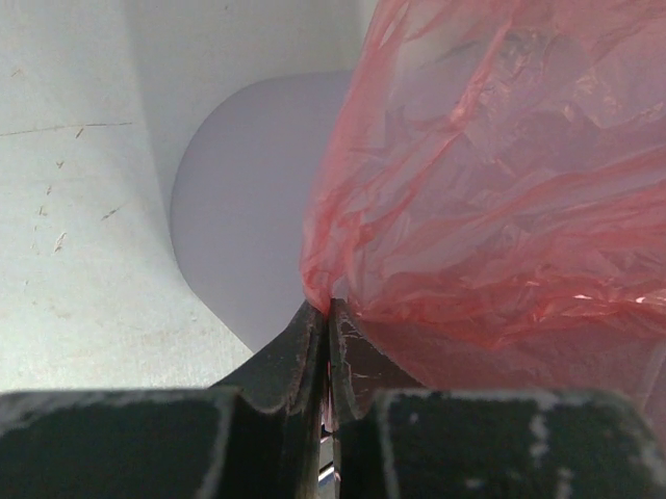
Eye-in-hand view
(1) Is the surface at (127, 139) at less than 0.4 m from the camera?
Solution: Yes
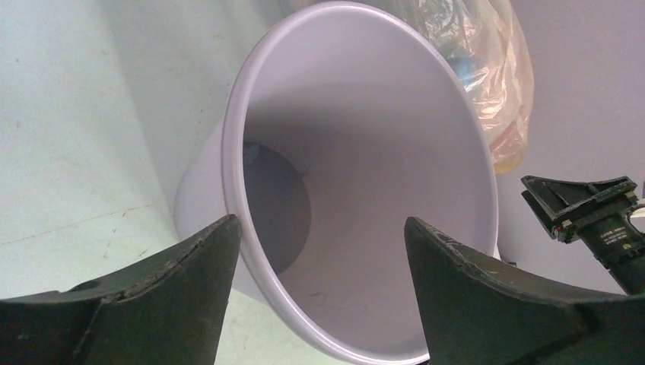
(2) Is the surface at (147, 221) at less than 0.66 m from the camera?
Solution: Yes
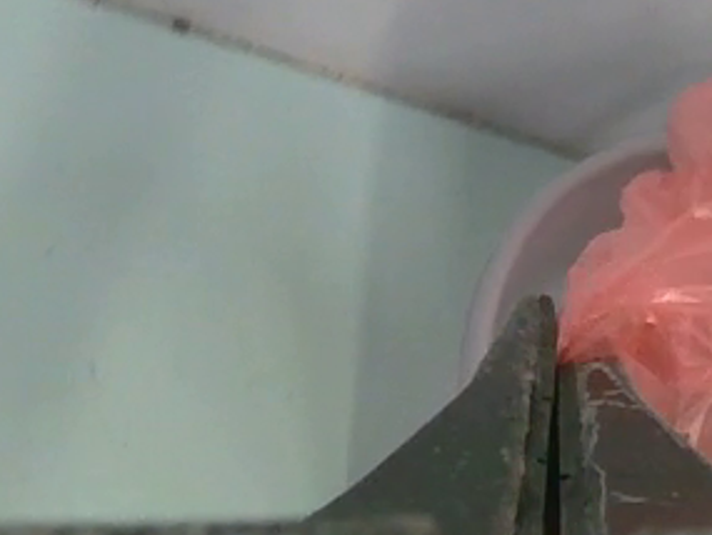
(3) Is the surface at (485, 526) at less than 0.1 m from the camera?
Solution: Yes
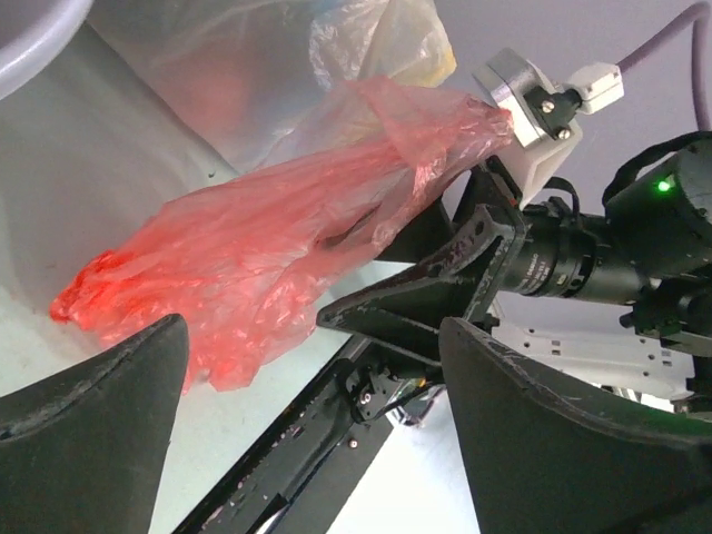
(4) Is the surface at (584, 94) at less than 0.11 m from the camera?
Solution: No
